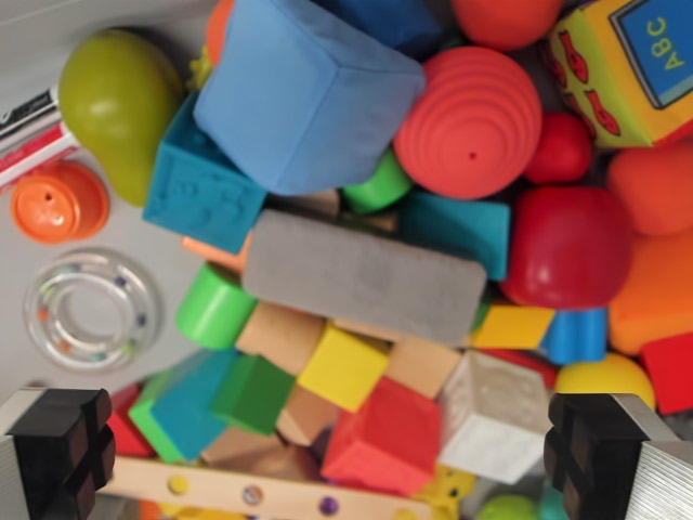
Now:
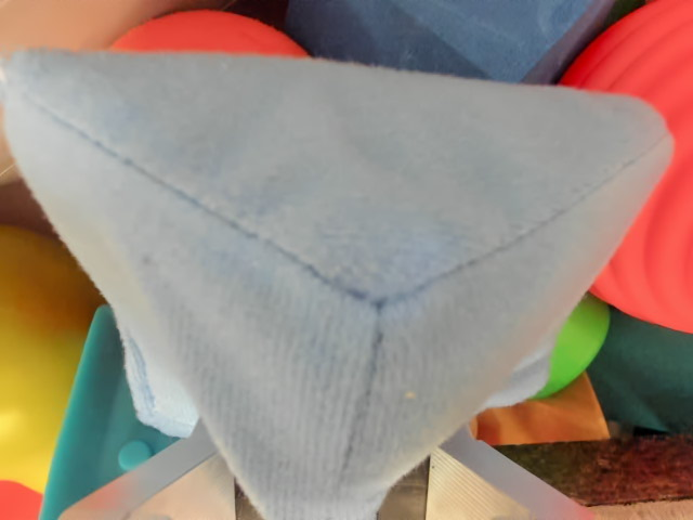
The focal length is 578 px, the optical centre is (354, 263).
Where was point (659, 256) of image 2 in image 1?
[420, 137]
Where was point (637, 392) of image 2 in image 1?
[418, 235]
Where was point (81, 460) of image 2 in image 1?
[180, 136]
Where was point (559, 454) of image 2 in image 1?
[367, 227]
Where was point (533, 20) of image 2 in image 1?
[398, 32]
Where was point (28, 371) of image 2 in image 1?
[153, 106]
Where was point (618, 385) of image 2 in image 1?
[412, 231]
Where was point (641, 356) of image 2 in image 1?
[425, 218]
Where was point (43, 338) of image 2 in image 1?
[162, 97]
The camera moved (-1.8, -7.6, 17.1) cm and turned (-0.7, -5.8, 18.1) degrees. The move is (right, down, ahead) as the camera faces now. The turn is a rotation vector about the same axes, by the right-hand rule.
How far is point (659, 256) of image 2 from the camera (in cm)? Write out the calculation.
In image 1: (420, 137)
Lens distortion: small
Without the rotation = (420, 137) rotated by (0.7, 5.8, -18.1) degrees = (435, 104)
Parallax in x = 435 - 659 = -224 px
Pixels from centre = 435 - 354 = 81 px
Depth = (focal length × move right - pixels from centre × move ahead) / parallax = (578 × (-1.8) - 81 × 17.1) / (-224) = (-1040.4 - 1385.1) / (-224) = -2425.5 / (-224) = 10.8 cm
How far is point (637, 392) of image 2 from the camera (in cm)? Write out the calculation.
In image 1: (418, 235)
Lens distortion: small
Without the rotation = (418, 235) rotated by (0.7, 5.8, -18.1) degrees = (464, 199)
Parallax in y = 199 - 392 = -193 px
Pixels from centre = 199 - 263 = -64 px
Depth = (focal length × move down - pixels from centre × move ahead) / parallax = (578 × (-7.6) - (-64) × 17.1) / (-193) = (-4392.8 - (-1094.4)) / (-193) = -3298.4 / (-193) = 17.1 cm
